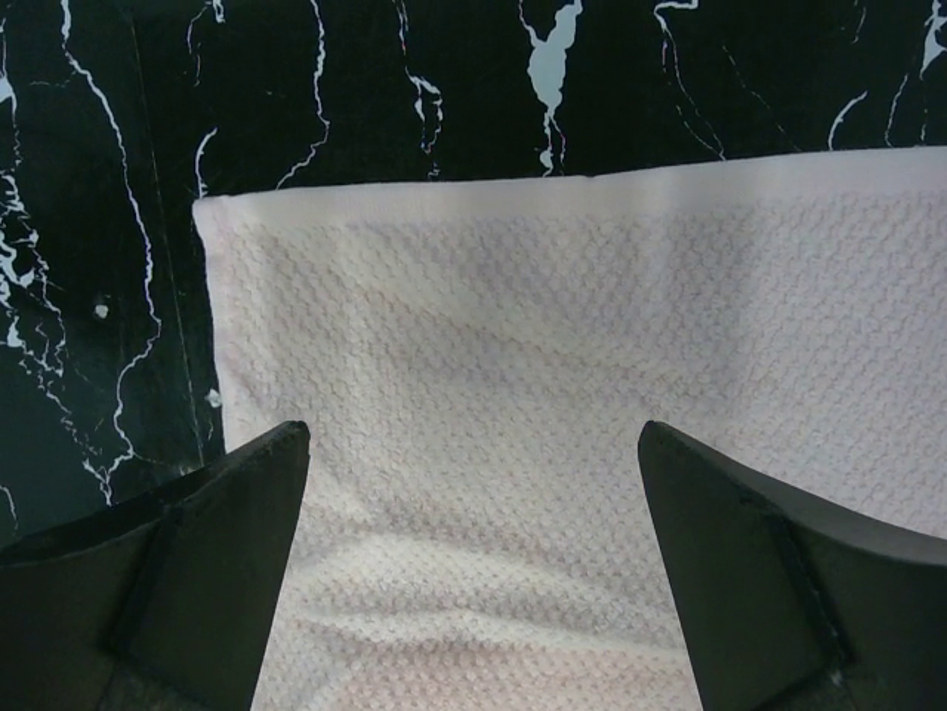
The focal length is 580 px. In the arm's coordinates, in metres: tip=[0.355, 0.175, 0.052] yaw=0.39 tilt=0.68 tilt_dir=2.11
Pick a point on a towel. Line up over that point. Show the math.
Towel: at (475, 341)
Where the gripper would land: (490, 396)
Error right in the picture ≈ -0.004 m
Error up in the picture ≈ 0.018 m
Picture right, in the arm's axes = (cos(yaw), sin(yaw)) = (cos(0.39), sin(0.39)) = (0.925, 0.380)
Picture up, in the arm's axes = (-sin(yaw), cos(yaw)) = (-0.380, 0.925)
Move = error right × picture right + error up × picture up = -0.004 × (0.925, 0.380) + 0.018 × (-0.380, 0.925) = (-0.011, 0.015) m
New position = tip + move = (0.355, 0.175) + (-0.011, 0.015) = (0.344, 0.190) m
Distance to move = √((-0.011)² + 0.015²) = 0.019 m
Lined up already (within 0.02 m)? 0.019 < 0.02, so yes
